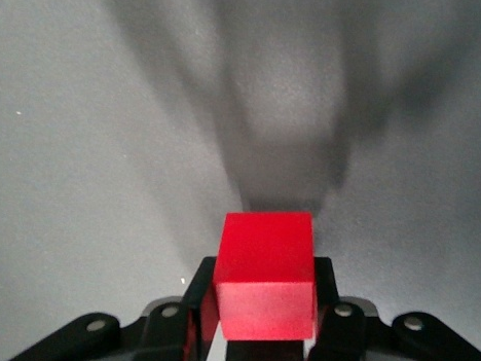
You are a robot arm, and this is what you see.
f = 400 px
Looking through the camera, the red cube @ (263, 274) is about 0.139 m away.
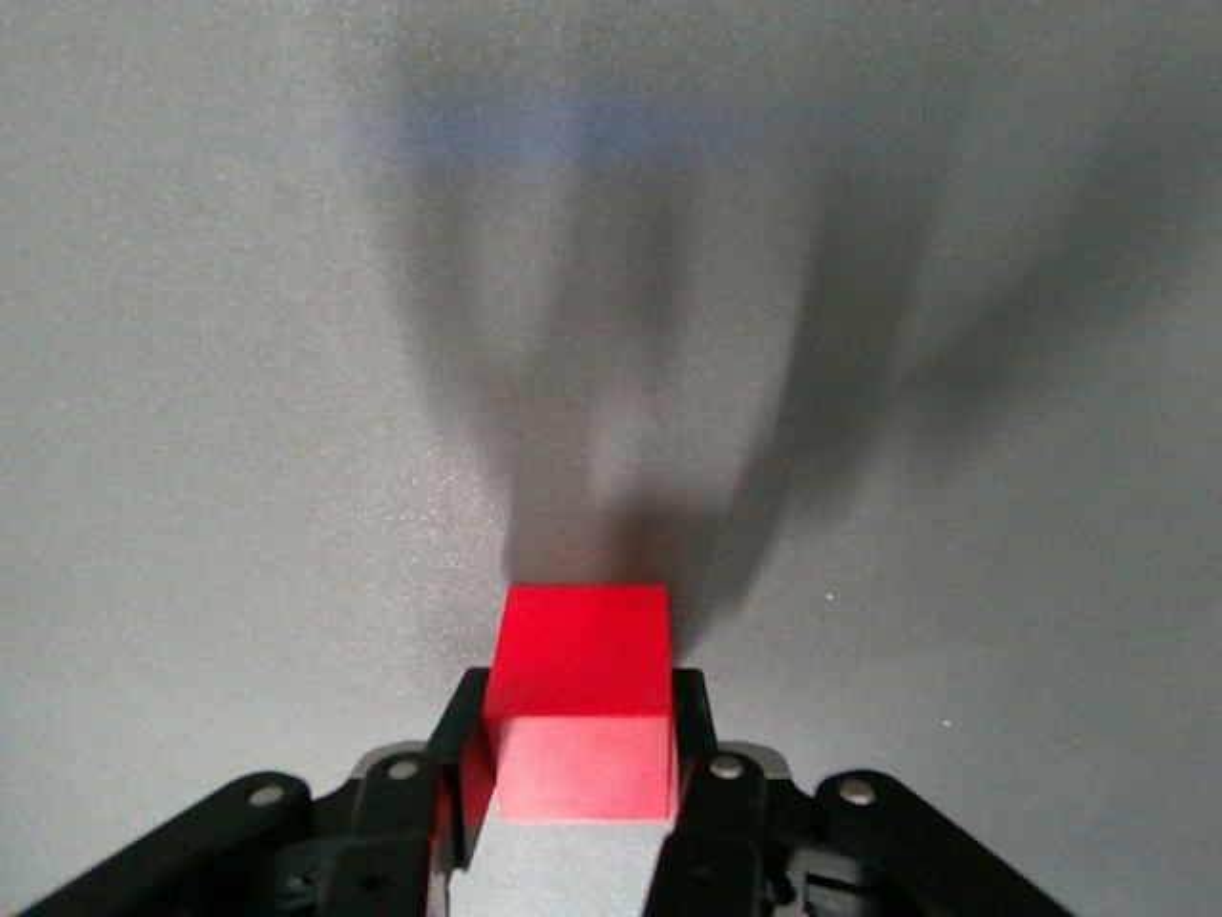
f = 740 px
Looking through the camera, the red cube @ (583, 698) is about 0.143 m away.
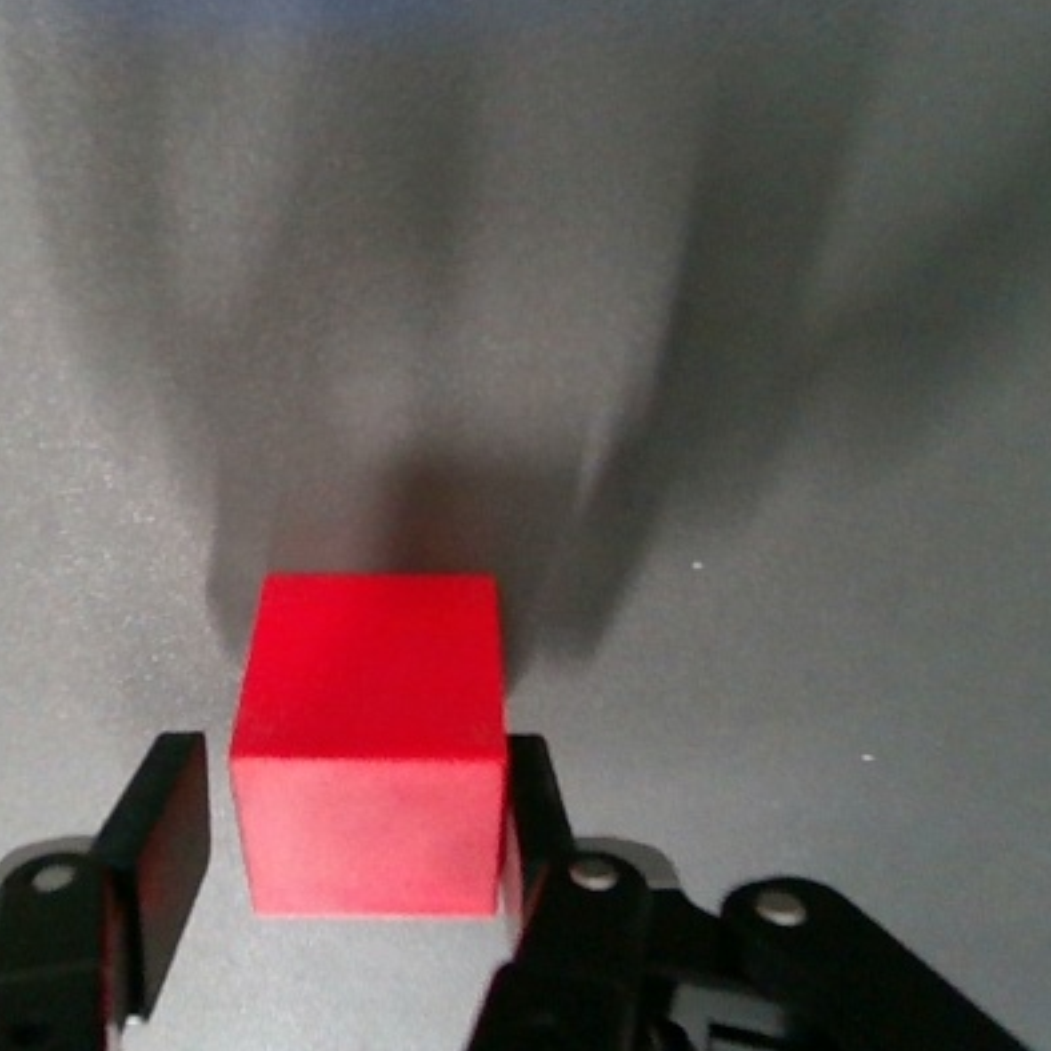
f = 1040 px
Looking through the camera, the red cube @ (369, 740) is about 0.133 m away.
